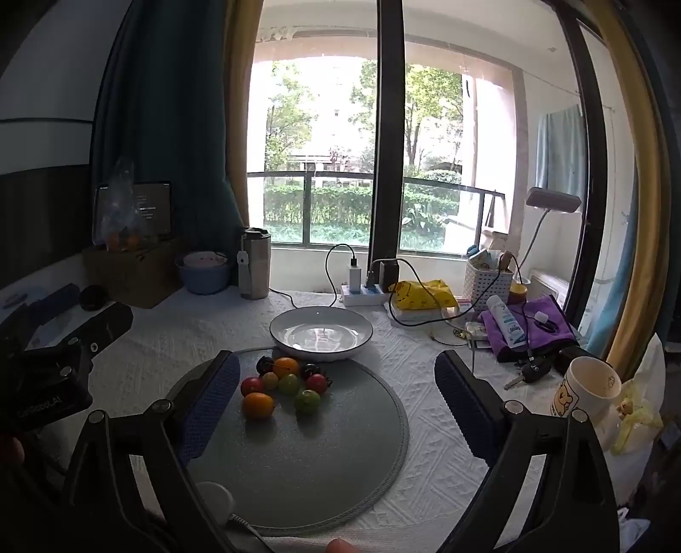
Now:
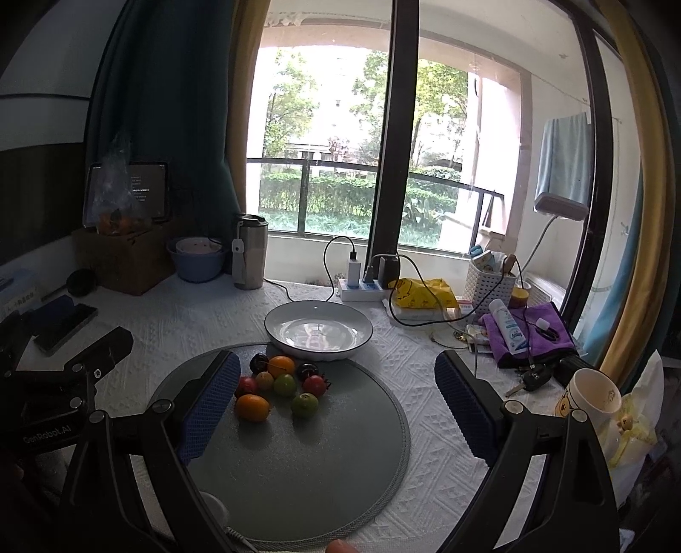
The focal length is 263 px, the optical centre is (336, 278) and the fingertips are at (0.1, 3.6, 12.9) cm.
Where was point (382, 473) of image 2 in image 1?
[380, 463]
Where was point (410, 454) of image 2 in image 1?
[408, 445]
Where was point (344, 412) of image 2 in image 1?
[345, 407]
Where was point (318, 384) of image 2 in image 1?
[319, 382]
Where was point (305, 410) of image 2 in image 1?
[307, 406]
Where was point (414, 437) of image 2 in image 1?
[413, 429]
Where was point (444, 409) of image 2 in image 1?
[442, 403]
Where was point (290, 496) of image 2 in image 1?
[292, 485]
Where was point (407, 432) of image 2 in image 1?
[406, 425]
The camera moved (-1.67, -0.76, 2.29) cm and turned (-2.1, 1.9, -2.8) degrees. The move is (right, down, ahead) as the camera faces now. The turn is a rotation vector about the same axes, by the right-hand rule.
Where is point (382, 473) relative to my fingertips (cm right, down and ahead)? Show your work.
In image 1: (380, 463)
Lens distortion: too large to triangulate
Depth by eye ≈ 20.4 cm
Right of the camera ≈ 4.5 cm
Down from the camera ≈ 19.3 cm
Offset = (right, down, depth) - fingertips = (4.5, 19.3, 20.4) - (0.1, 3.6, 12.9) = (4.4, 15.7, 7.5) cm
Between the fingers? no
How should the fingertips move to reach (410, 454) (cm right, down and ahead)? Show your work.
In image 1: (408, 445)
Lens distortion: too large to triangulate
Depth by eye ≈ 22.8 cm
Right of the camera ≈ 8.0 cm
Down from the camera ≈ 19.0 cm
Offset = (right, down, depth) - fingertips = (8.0, 19.0, 22.8) - (0.1, 3.6, 12.9) = (7.9, 15.4, 9.9) cm
Between the fingers? no
